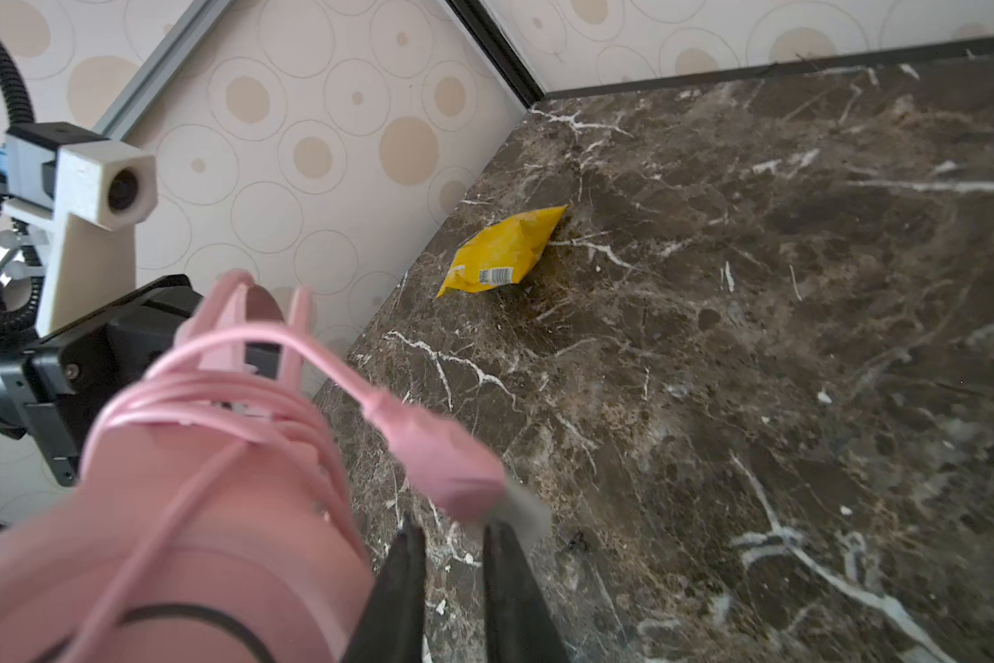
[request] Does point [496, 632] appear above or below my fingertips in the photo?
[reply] Below.
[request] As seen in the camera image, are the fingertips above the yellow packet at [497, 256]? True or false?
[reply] False.
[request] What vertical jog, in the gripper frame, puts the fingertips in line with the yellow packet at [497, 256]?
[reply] Down by 9 cm.
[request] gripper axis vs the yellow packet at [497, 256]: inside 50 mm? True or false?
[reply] False.
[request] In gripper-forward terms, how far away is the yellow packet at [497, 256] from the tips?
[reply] About 36 cm.
